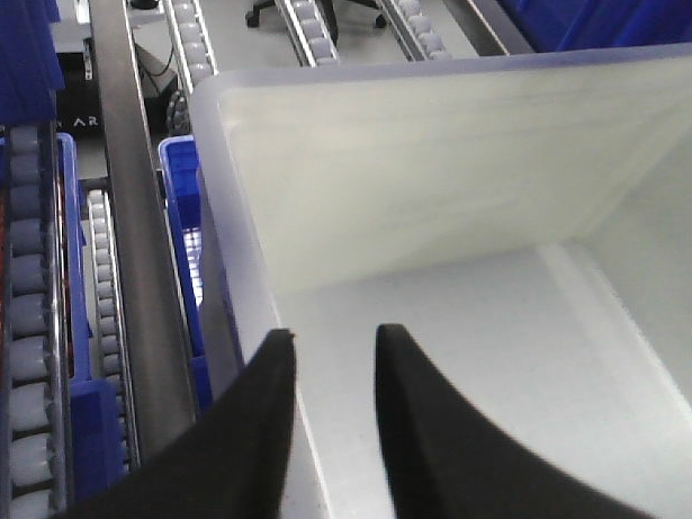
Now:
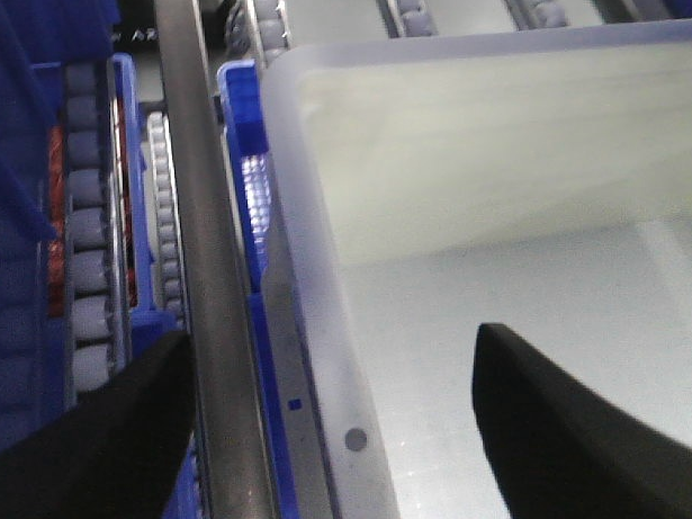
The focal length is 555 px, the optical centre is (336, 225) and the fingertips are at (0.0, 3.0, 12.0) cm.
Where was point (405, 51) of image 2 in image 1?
[315, 76]
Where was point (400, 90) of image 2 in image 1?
[311, 109]
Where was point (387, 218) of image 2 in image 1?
[312, 239]
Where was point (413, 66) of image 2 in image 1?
[321, 88]
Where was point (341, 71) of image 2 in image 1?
[258, 90]
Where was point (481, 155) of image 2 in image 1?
[387, 174]
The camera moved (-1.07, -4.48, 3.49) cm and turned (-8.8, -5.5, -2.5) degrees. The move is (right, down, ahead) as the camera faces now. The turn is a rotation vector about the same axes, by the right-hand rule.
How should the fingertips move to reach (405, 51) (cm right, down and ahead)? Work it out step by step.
Match in image 1: (315, 76)
Lens distortion: small
Corrected for the turn = (315, 76) rotated by (8.8, 5.5, 2.5) degrees = (378, -20)
Shift in y = -20 - 51 = -71 px
Pixels from centre = -20 - 225 = -245 px
Depth = (focal length * move down - pixels from centre * move ahead) / shift = (555 * (-4.48) - (-245) * 3.49) / (-71) = (-2486.4 - (-855.05)) / (-71) = -1631.35 / (-71) = 23.0 cm
Right of the camera = (x - centre x) * depth / focal length = (405 - 336) * 23.0 / 555 = 2.9 cm
Down from the camera = (y - centre y) * depth / focal length = (51 - 225) * 23.0 / 555 = -7.2 cm
From the fingertips = (right, down, depth) - fingertips = (2.9, -7.2, 23.0) - (0.0, 3.0, 12.0) = (2.9, -10.2, 11.0) cm
Between the fingers? no
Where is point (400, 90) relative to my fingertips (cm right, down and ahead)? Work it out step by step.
Match in image 1: (311, 109)
Lens distortion: small
Corrected for the turn = (311, 109) rotated by (8.8, 5.5, 2.5) degrees = (372, 16)
Shift in y = 16 - 90 = -74 px
Pixels from centre = 16 - 225 = -209 px
Depth = (focal length * move down - pixels from centre * move ahead) / shift = (555 * (-4.48) - (-209) * 3.49) / (-74) = (-2486.4 - (-729.41)) / (-74) = -1756.99 / (-74) = 23.7 cm
Right of the camera = (x - centre x) * depth / focal length = (400 - 336) * 23.7 / 555 = 2.7 cm
Down from the camera = (y - centre y) * depth / focal length = (90 - 225) * 23.7 / 555 = -5.8 cm
From the fingertips = (right, down, depth) - fingertips = (2.7, -5.8, 23.7) - (0.0, 3.0, 12.0) = (2.7, -8.8, 11.7) cm
Between the fingers? no
